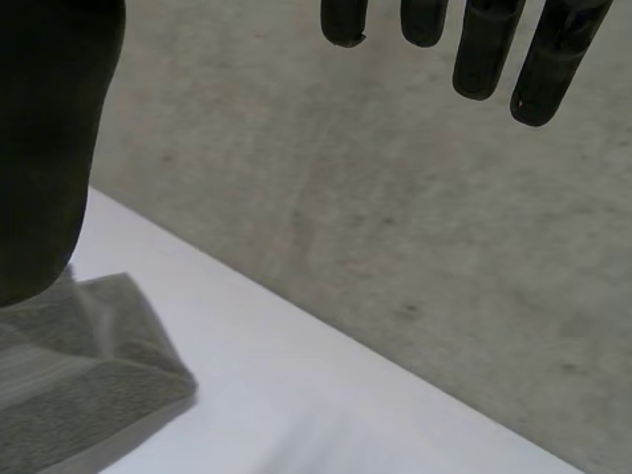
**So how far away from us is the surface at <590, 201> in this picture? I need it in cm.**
about 58.5 cm

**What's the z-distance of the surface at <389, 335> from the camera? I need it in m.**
about 0.698 m

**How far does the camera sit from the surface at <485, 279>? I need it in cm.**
about 64.2 cm

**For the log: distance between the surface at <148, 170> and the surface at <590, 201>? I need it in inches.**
about 23.8 in

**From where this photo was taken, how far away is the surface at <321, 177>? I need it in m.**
about 0.696 m

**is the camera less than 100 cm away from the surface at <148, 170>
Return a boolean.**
true

